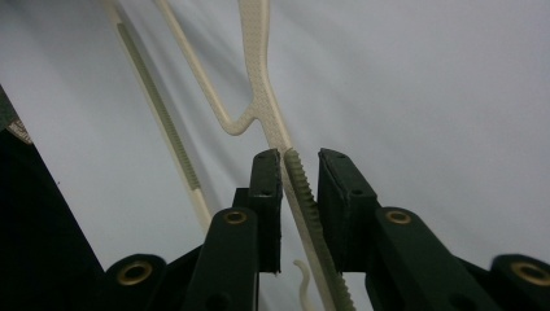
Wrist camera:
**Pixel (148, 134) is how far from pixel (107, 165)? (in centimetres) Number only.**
3.3

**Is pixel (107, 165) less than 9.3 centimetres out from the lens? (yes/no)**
no

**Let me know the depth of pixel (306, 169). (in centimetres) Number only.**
17.9

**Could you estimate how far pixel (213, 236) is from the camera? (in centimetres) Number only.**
6.4

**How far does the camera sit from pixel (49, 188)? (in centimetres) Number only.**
18.6

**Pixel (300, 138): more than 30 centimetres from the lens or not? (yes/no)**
no

